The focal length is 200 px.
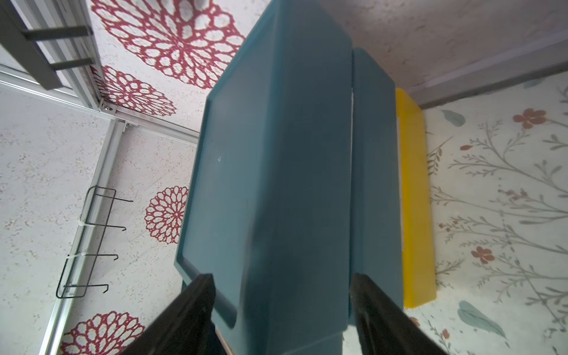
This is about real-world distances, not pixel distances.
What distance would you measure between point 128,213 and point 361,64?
0.673 m

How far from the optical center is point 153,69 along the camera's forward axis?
36.3cm

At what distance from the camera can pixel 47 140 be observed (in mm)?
482

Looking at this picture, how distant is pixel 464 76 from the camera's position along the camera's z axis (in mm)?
238

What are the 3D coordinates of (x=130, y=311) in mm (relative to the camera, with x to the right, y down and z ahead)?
(-430, 363, 563)

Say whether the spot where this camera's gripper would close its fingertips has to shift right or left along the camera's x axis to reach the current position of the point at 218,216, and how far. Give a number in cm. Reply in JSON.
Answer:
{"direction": "left", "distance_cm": 5.0}

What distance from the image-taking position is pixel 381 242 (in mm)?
151

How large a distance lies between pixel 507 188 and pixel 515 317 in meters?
0.103

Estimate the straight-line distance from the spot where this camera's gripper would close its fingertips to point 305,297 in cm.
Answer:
1.6

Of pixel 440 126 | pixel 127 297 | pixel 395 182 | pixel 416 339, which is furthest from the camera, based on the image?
pixel 127 297

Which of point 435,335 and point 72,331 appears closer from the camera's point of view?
point 435,335

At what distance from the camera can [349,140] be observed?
0.473 ft

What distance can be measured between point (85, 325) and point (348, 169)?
756 millimetres

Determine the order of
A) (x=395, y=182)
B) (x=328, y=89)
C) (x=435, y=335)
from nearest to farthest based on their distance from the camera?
1. (x=328, y=89)
2. (x=395, y=182)
3. (x=435, y=335)

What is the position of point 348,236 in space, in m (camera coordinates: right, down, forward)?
(0.044, 0.038, 0.130)

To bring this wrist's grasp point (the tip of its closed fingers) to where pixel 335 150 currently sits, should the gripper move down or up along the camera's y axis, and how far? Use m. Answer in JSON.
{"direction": "up", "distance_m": 0.065}

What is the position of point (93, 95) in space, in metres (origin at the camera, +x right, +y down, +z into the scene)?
(-0.414, -0.160, 0.435)

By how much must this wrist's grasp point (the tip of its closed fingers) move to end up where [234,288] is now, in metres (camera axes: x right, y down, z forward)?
(-0.027, 0.009, 0.016)

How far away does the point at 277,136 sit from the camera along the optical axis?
10.7 cm

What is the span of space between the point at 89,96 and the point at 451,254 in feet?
2.227

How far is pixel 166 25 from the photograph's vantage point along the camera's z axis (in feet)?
0.869

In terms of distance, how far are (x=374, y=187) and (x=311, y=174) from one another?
68 millimetres

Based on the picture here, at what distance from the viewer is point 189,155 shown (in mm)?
672

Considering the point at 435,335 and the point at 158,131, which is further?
the point at 158,131

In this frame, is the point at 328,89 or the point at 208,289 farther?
the point at 328,89

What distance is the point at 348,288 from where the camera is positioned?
12.4cm

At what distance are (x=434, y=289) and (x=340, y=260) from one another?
0.516 feet
